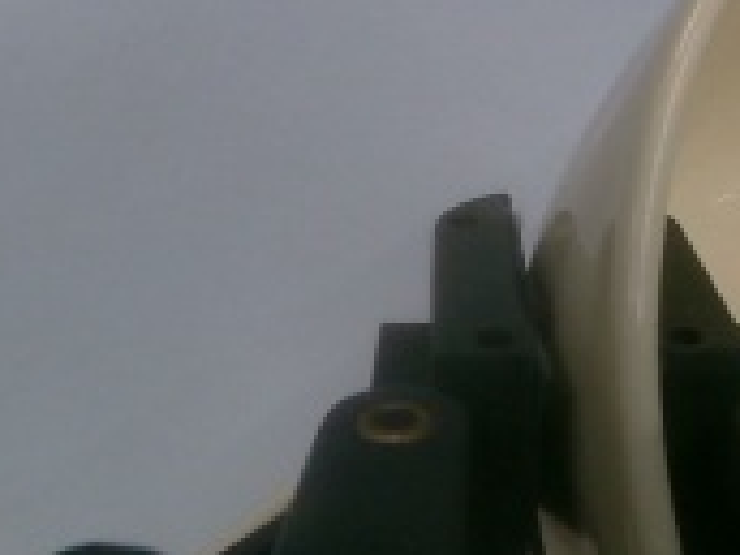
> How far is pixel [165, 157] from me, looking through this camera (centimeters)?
roughly 19.0 centimeters
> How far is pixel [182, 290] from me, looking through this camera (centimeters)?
roughly 18.3 centimeters
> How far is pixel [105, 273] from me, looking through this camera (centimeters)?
roughly 17.9 centimeters
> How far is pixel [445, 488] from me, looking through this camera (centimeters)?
roughly 6.1 centimeters
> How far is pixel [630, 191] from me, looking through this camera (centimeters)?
roughly 7.3 centimeters
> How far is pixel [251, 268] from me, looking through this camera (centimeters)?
roughly 18.8 centimeters
